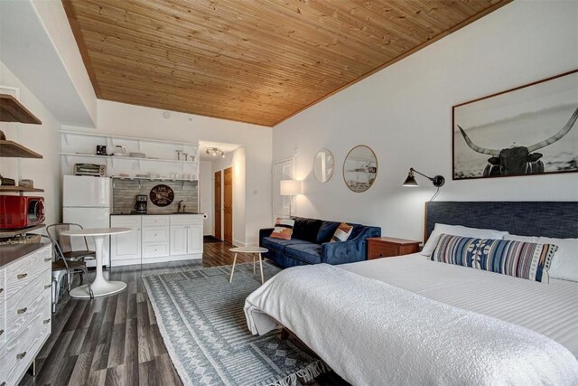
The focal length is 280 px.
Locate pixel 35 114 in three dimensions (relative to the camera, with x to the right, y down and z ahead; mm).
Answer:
(-3122, -968, 3436)

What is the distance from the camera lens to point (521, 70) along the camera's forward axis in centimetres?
249

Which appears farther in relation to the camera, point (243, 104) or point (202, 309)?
point (243, 104)

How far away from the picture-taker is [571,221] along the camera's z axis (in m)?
2.11

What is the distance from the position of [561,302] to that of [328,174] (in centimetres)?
359

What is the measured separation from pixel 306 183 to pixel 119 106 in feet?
12.5

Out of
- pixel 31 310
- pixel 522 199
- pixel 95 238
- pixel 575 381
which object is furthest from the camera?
pixel 95 238

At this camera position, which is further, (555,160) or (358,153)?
(358,153)

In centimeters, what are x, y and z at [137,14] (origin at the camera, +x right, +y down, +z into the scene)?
(-149, -175, 274)

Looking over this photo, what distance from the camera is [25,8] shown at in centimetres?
188

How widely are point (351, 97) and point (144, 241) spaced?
4264 mm

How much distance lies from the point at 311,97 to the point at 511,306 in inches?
171

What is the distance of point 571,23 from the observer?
2189 millimetres

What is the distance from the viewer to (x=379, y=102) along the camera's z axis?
391cm

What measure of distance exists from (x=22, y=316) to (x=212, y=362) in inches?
45.8

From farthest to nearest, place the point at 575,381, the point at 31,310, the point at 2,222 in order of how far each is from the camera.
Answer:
the point at 2,222, the point at 31,310, the point at 575,381

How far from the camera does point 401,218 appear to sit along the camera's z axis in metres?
3.51

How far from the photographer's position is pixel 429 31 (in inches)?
119

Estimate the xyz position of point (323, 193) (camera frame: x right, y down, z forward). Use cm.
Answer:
(63, 0, 503)

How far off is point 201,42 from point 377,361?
3.47m

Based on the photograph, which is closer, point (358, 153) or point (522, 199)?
point (522, 199)

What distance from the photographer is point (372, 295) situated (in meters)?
1.54

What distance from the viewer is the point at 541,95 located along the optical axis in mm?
2346
